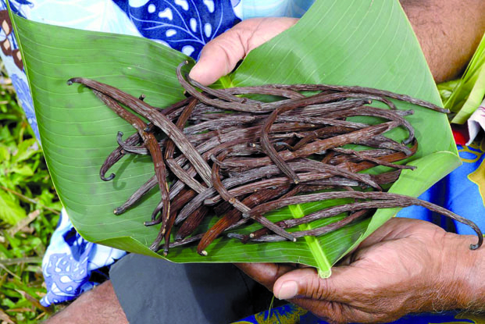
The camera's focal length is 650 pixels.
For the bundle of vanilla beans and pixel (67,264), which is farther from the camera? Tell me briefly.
The farther one is pixel (67,264).
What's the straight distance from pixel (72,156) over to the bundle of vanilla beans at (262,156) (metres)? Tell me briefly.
Somewhere around 0.141 m.
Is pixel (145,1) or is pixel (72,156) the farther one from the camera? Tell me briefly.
Pixel (145,1) is farther.
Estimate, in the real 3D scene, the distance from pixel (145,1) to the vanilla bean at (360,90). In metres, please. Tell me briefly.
Just about 0.202 m.
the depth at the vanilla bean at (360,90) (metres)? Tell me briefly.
Roughly 0.511 m from the viewpoint.
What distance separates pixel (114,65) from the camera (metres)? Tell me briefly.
I'd say 0.500 m.
